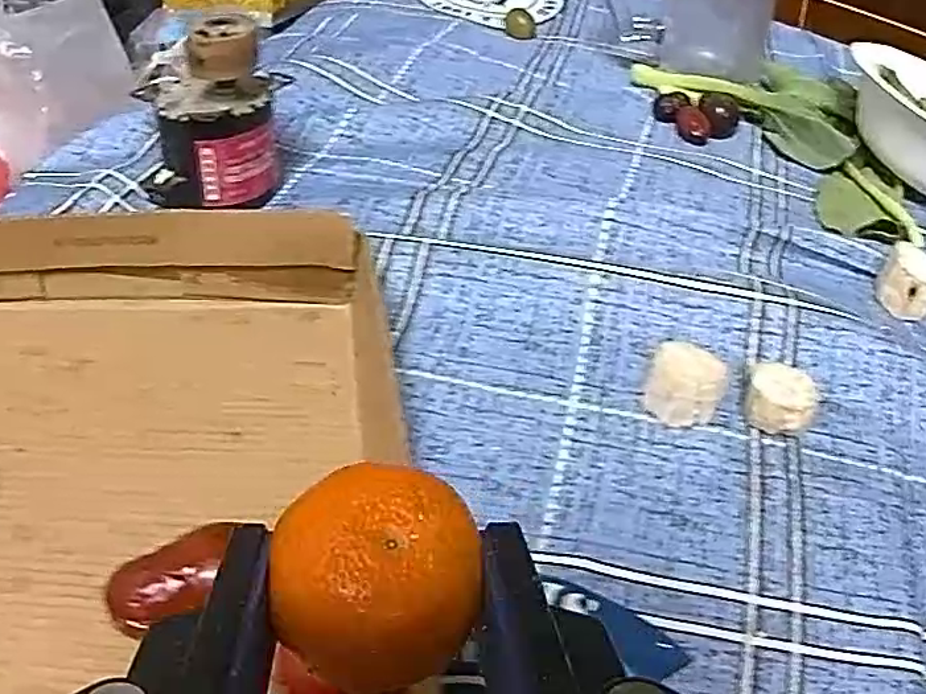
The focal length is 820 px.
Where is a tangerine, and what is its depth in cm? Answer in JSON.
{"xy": [374, 578], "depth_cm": 10.1}
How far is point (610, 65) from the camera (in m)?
0.530
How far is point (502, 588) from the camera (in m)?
0.102
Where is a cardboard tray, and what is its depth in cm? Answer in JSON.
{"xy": [98, 251], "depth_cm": 30.4}
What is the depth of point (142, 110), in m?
0.429
